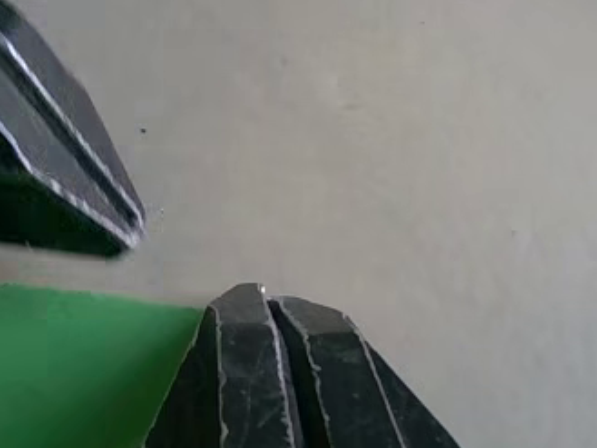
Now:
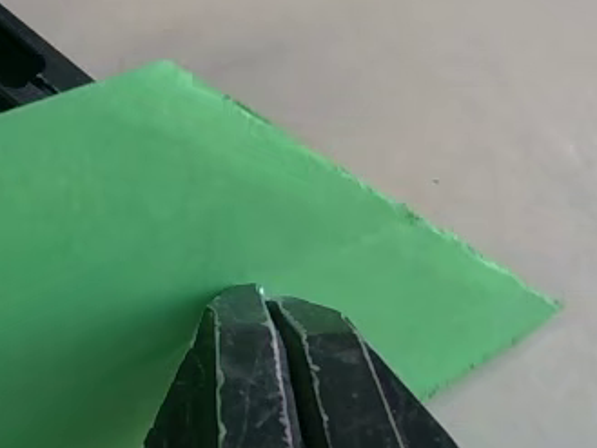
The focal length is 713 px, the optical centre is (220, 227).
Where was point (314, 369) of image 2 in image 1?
on the gripper
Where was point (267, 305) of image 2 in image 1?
on the gripper
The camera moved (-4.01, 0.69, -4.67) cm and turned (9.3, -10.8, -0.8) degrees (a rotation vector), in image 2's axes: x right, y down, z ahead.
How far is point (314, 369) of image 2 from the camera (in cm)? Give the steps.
Same point in image 1: it moves with the camera, so can't triangulate
Depth by eye ≈ 7.2 cm
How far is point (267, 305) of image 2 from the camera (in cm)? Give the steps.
Same point in image 1: it moves with the camera, so can't triangulate
Depth by eye ≈ 9.4 cm
